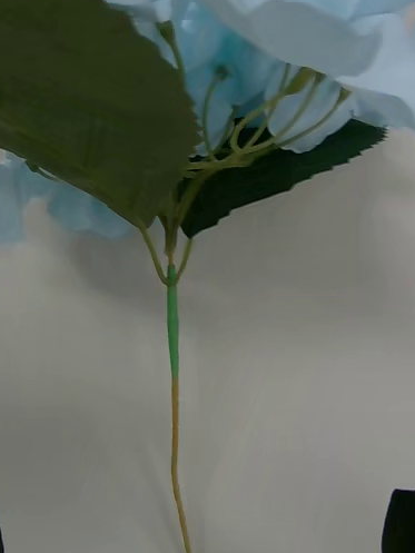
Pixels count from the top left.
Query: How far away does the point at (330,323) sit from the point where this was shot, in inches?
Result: 8.1
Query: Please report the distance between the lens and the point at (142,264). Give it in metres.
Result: 0.214
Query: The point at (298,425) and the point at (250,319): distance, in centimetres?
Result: 5.6
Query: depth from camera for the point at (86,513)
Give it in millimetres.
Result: 226
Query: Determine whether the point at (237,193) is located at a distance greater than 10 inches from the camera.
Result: nope
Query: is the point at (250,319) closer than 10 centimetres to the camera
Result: nope
